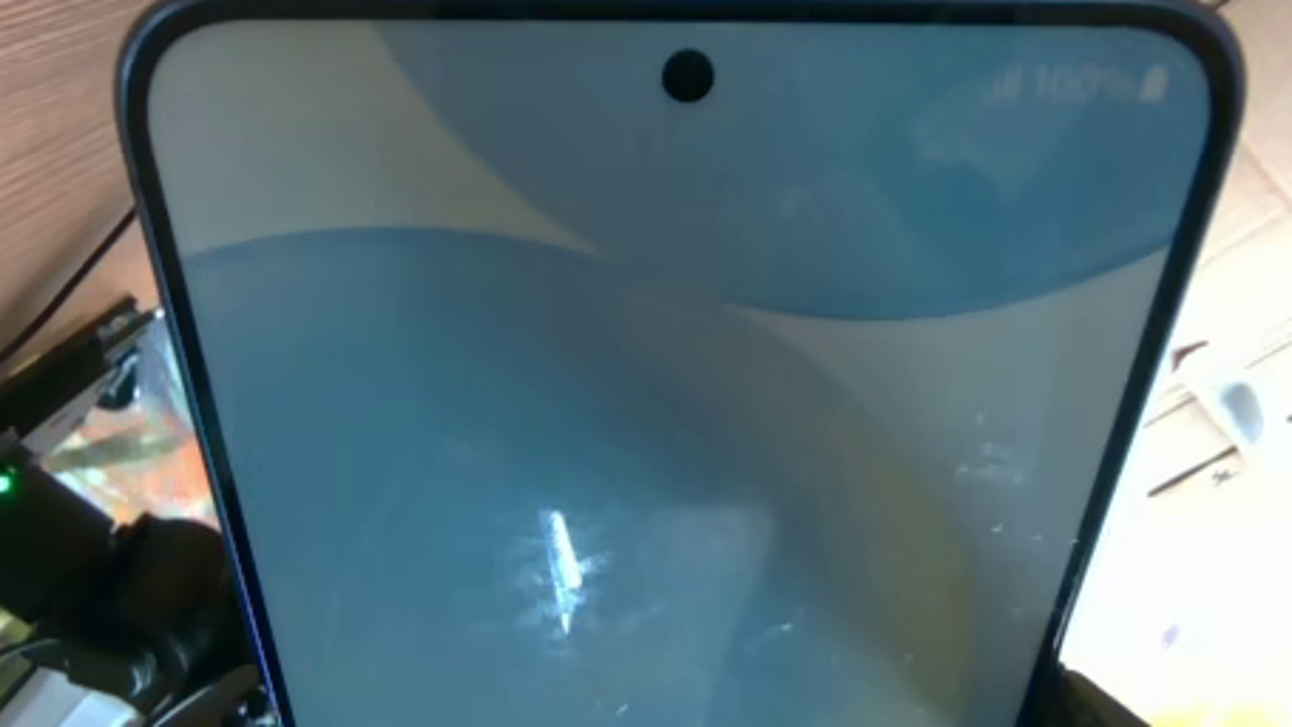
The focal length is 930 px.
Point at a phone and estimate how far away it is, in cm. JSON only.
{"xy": [674, 268], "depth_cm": 6.7}
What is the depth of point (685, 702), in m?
0.09
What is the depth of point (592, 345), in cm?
7.0
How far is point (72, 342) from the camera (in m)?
0.50
